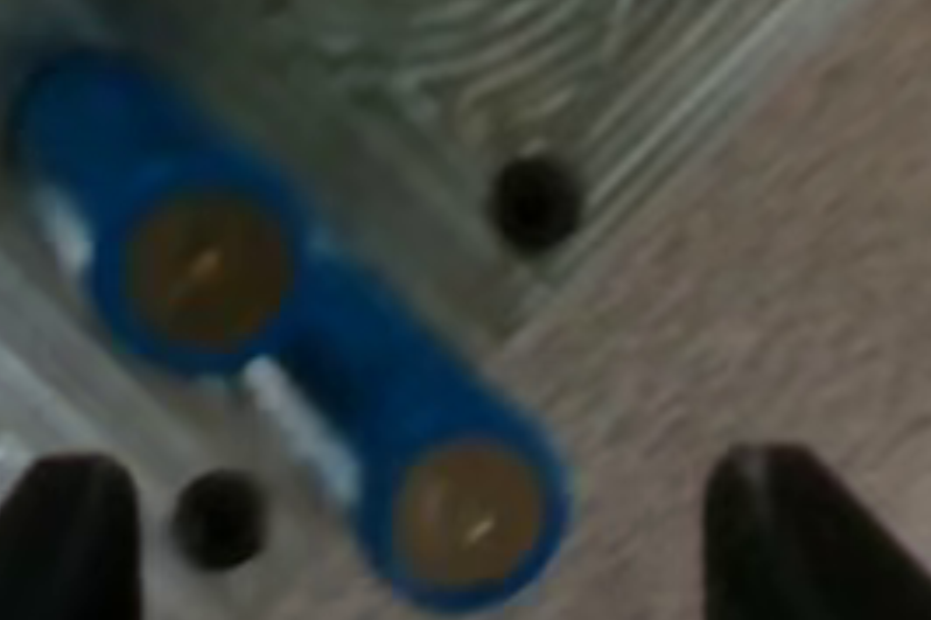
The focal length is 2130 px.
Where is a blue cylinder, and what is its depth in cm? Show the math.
Location: (183, 232)
Edges: (82, 283), (228, 137)
Span in the image = sqrt((228 - 82)**2 + (283 - 137)**2) = 206 px
Real span ~ 1.6 cm
Depth = focal length * real span / span in the image = 2130 * 1.6 / 206 = 16.5 cm
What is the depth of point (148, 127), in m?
0.18
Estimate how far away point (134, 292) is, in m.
0.16
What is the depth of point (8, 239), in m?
0.20
